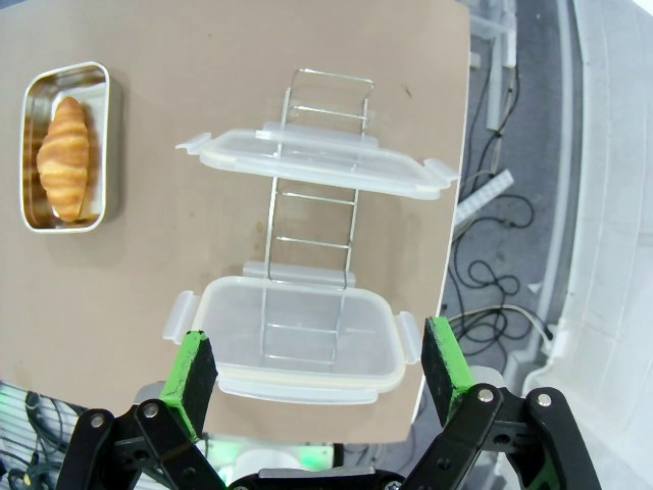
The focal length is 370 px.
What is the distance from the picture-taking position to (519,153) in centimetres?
133.3

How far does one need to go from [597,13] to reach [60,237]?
192.6 centimetres

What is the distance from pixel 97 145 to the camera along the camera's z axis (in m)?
0.371

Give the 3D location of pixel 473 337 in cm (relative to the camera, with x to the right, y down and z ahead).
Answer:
(63.4, 36.4, 148.2)

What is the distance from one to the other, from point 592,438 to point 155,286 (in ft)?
5.081

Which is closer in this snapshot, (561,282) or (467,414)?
(467,414)

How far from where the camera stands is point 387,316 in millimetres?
367

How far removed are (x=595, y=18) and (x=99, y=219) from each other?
1.861 metres

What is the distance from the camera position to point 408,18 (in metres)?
0.371

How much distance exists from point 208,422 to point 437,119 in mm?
480

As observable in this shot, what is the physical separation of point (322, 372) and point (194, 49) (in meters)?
0.366

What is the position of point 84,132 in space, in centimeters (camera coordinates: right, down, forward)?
(-27.9, -13.9, 35.0)

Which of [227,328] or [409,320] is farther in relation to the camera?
[409,320]

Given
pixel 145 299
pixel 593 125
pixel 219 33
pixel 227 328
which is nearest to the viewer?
pixel 227 328

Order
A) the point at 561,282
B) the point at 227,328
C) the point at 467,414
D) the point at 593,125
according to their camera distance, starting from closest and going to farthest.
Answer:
the point at 467,414 → the point at 227,328 → the point at 593,125 → the point at 561,282

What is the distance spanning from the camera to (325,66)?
1.239 ft

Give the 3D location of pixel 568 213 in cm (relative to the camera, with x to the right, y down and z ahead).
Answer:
(105.2, -16.6, 136.9)

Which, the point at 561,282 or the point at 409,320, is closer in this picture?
the point at 409,320

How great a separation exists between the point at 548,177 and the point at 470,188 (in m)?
0.394

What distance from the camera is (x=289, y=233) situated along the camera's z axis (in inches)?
16.13

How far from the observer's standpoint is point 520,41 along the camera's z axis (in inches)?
48.80

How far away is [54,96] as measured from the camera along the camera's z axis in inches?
13.89

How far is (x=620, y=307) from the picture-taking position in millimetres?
1042
